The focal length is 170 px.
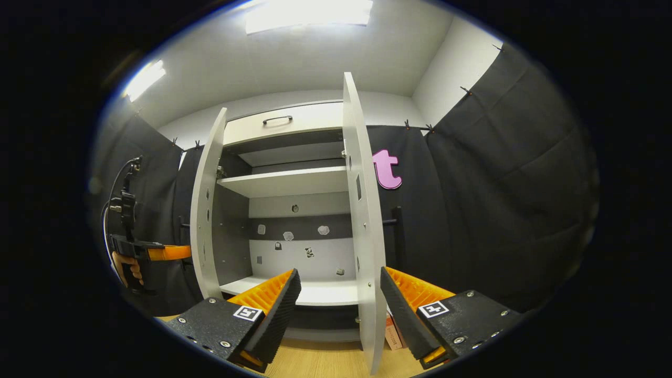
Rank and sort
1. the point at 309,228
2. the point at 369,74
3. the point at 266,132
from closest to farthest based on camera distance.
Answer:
1. the point at 266,132
2. the point at 309,228
3. the point at 369,74

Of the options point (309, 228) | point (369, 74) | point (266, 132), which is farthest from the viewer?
point (369, 74)

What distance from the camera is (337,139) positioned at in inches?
21.42

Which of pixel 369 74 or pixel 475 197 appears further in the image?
pixel 369 74

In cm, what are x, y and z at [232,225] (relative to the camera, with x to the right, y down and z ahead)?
(-39.4, 13.9, 53.8)

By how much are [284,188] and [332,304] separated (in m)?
0.469

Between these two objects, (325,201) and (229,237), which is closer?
(229,237)

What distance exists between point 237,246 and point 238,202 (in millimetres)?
199

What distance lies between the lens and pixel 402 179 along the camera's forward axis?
2.825 ft

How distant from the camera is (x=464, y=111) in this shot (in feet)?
1.937

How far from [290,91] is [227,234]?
6.393 ft

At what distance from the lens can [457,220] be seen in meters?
0.697

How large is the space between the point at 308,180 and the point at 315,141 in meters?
0.157

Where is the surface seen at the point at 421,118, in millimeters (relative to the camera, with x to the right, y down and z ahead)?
(939, -934, 1524)

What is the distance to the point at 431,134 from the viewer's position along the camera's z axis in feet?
3.036

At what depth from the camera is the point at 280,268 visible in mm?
613

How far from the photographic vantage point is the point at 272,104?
1552mm

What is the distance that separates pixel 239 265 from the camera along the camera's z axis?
0.519m

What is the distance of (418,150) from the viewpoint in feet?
2.953

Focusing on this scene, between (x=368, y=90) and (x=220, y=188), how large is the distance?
1977 mm

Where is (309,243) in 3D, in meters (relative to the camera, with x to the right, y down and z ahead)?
(-0.112, 0.231, 0.648)

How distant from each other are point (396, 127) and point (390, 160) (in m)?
0.308

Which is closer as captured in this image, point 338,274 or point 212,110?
point 338,274
